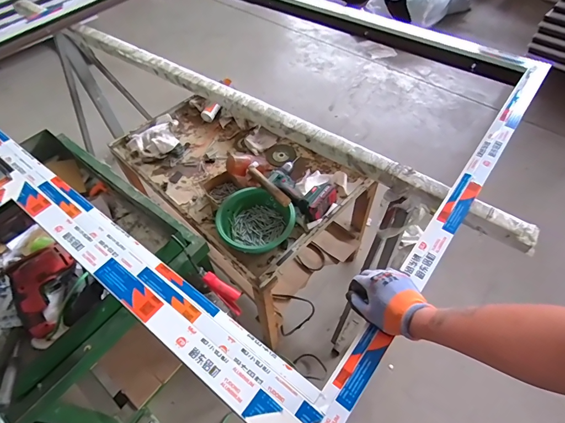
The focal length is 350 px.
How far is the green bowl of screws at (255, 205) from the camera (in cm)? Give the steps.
Opposite edges: (214, 220), (296, 220)
Actual span ≈ 24.0 cm
Apparent span = 296 - 214 = 82 px
Depth = focal length * actual span / apparent span = 350 * 24.0 / 82 = 102.4 cm
